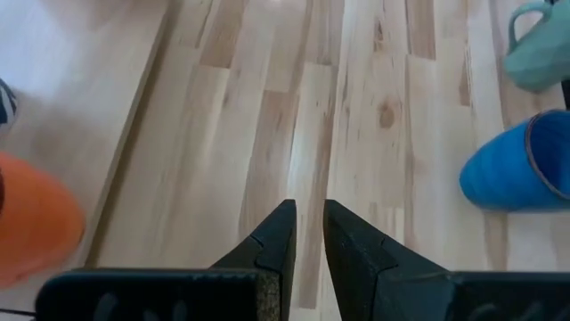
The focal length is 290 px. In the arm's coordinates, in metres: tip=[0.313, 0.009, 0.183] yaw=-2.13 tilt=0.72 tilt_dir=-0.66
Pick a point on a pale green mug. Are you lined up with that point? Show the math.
Pale green mug: at (537, 61)
Where the gripper would land if lowered straight down: (281, 251)
Offset right in the picture ≈ 0.311 m
Offset up in the picture ≈ 0.219 m
Picture right, in the arm's axes = (cos(yaw), sin(yaw)) = (cos(-2.13), sin(-2.13)) = (-0.531, -0.848)
Picture up, in the arm's axes = (-sin(yaw), cos(yaw)) = (0.848, -0.531)
Move = offset right × picture right + offset up × picture up = 0.311 × (-0.531, -0.848) + 0.219 × (0.848, -0.531) = (0.021, -0.380) m
Goal = tip + move = (0.313, 0.009) + (0.021, -0.380) = (0.334, -0.371) m
Length of the move = √(0.021² + (-0.380)²) = 0.381 m
Lined up (within 0.02 m)? 0.381 ≥ 0.02, so no
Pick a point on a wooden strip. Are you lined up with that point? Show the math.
Wooden strip: at (313, 127)
Where the gripper would land if lowered straight down: (281, 251)
Offset right in the picture ≈ 0.037 m
Offset up in the picture ≈ 0.137 m
Picture right, in the arm's axes = (cos(yaw), sin(yaw)) = (cos(-2.13), sin(-2.13)) = (-0.531, -0.848)
Picture up, in the arm's axes = (-sin(yaw), cos(yaw)) = (0.848, -0.531)
Move = offset right × picture right + offset up × picture up = 0.037 × (-0.531, -0.848) + 0.137 × (0.848, -0.531) = (0.097, -0.104) m
Goal = tip + move = (0.313, 0.009) + (0.097, -0.104) = (0.410, -0.095) m
Length of the move = √(0.097² + (-0.104)²) = 0.142 m
Lined up (within 0.02 m)? 0.142 ≥ 0.02, so no
